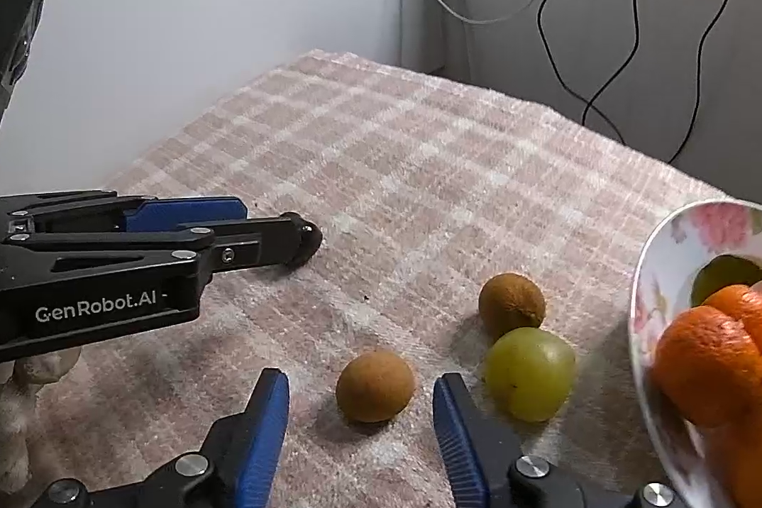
**Is the small dark round fruit at pixel (374, 389) to the right of the green grape at pixel (528, 370) or to the left of it, in the image?**
Left.

**Compared with the small dark round fruit at pixel (374, 389), is the plate at pixel (694, 235) further right or left in the photo?**
Right.

**Given a maximum jaw aperture of 1.3 centimetres, is the small dark round fruit at pixel (374, 389) too wide to be grasped between the jaws? Yes or no?**
Yes.

